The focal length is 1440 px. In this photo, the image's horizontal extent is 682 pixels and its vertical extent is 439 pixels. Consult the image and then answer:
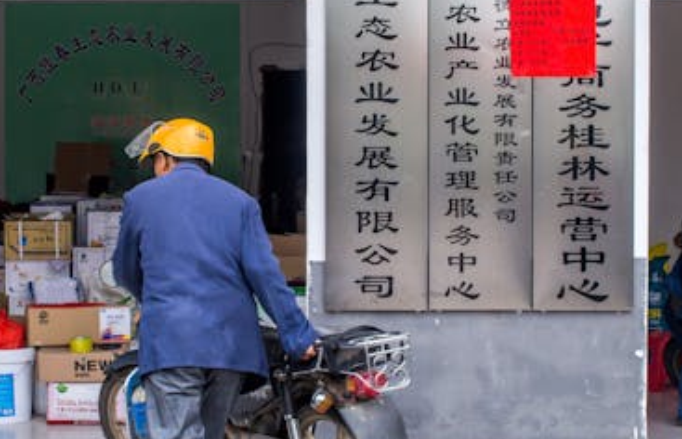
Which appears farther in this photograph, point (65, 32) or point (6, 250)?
point (65, 32)

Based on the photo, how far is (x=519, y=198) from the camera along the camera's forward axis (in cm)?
618

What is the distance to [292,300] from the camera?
16.5 feet

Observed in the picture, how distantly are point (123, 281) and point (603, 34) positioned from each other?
7.71 ft

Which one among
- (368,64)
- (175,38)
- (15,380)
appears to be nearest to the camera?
(368,64)

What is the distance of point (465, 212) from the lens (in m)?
6.18

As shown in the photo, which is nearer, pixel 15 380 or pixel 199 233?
pixel 199 233

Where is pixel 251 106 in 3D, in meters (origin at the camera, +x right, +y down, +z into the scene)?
(-0.68, -0.85, 10.91)

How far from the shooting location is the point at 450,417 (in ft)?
20.4

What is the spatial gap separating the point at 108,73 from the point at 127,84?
0.17 metres

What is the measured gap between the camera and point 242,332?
16.5 ft

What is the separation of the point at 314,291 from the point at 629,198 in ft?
4.65

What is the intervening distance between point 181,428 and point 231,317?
42 centimetres

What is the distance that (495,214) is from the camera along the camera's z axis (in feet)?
20.3

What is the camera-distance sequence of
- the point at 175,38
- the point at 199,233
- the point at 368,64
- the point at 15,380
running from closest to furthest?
1. the point at 199,233
2. the point at 368,64
3. the point at 15,380
4. the point at 175,38

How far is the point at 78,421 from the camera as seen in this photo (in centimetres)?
738

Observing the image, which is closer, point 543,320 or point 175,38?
point 543,320

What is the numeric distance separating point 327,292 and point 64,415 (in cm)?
192

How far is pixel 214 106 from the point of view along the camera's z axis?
10933 mm

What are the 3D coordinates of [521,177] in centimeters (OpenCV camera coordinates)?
(78, -18, 617)

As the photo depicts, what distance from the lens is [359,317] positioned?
20.4 feet

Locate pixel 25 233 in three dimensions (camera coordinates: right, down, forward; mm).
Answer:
(-1731, 76, 7890)

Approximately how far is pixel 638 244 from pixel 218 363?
2170mm
